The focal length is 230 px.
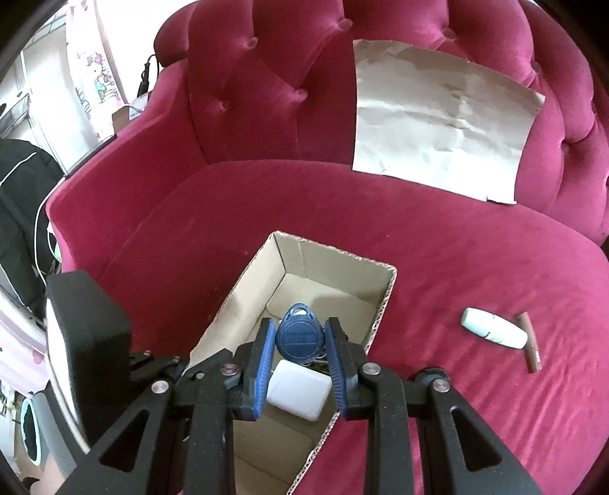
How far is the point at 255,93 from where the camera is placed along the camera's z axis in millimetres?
375

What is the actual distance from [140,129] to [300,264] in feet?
1.541

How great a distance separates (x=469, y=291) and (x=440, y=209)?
135 millimetres

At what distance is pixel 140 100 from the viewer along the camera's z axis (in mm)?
416

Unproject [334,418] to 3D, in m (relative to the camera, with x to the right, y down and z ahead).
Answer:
(0.021, 0.098, 0.125)

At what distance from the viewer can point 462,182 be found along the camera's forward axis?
1.009ft

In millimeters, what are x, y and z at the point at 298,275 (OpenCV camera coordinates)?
(-2, 12, 266)

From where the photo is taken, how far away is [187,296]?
0.924 feet

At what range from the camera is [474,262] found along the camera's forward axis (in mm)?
237

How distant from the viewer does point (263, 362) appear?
0.276 feet

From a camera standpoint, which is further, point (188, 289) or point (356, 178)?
point (356, 178)

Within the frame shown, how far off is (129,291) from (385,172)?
1.539 feet

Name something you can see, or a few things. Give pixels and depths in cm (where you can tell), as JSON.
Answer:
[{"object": "red sofa", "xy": [228, 213], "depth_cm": 36.7}, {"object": "open cardboard box", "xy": [381, 303]}]

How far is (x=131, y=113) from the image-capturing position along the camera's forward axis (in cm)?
41.2

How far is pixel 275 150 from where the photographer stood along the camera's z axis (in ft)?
1.487

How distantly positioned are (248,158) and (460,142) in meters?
0.440

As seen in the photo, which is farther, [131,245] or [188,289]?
[131,245]

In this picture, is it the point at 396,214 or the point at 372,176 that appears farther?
the point at 372,176
